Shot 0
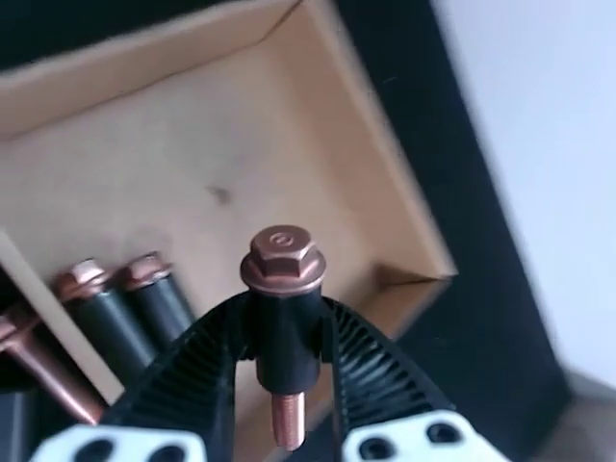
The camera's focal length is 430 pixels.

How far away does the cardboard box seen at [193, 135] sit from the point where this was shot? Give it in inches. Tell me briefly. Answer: Around 8 in.
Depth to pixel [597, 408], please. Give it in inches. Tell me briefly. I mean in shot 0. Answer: 13 in.
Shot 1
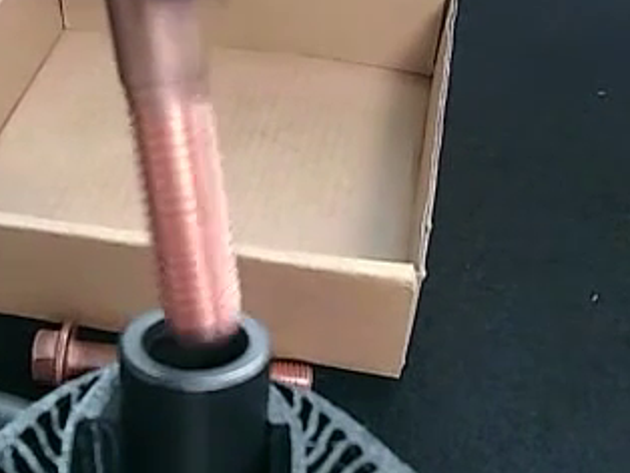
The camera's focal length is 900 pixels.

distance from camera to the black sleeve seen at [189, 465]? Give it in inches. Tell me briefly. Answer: About 5 in.
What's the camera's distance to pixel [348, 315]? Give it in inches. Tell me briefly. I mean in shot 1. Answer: About 9 in from the camera.
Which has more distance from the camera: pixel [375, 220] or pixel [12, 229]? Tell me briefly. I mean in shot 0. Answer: Pixel [375, 220] sits farther back.
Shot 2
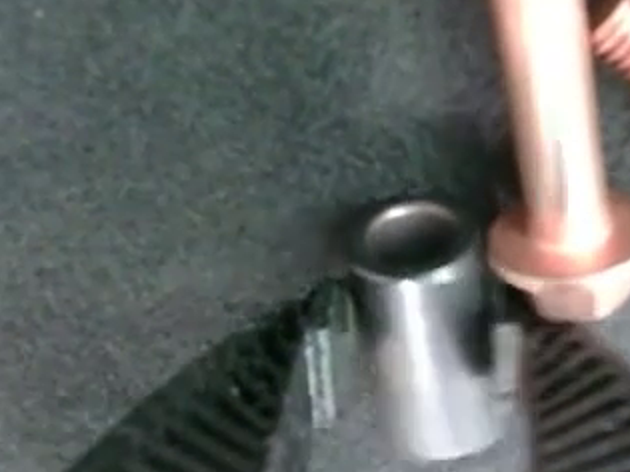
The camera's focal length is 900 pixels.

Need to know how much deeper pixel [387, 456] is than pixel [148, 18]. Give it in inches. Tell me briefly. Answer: 2 in farther.
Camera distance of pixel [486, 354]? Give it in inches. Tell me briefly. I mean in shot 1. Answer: About 10 in.
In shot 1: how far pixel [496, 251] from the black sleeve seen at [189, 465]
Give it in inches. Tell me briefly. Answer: Close to 8 in.
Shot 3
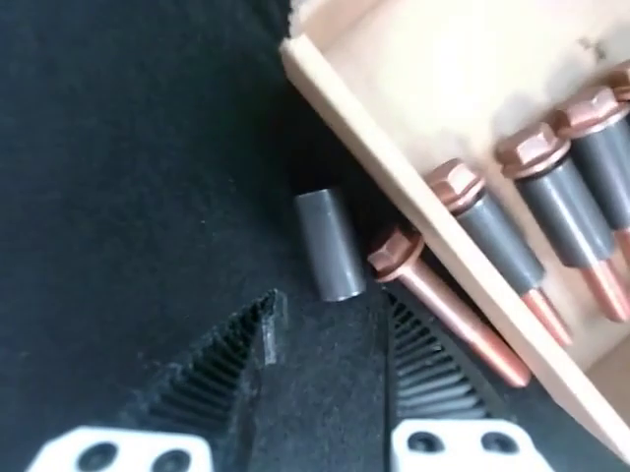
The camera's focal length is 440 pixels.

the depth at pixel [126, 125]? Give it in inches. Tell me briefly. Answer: About 6 in.
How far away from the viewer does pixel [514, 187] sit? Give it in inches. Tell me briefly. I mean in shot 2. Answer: It's roughly 5 in from the lens.
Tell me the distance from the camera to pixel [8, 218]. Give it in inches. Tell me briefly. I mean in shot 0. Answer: Around 6 in.
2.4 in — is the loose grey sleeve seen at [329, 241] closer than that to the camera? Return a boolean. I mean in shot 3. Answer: False
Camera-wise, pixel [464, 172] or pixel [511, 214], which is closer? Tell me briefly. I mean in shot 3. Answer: Looks like pixel [464, 172].
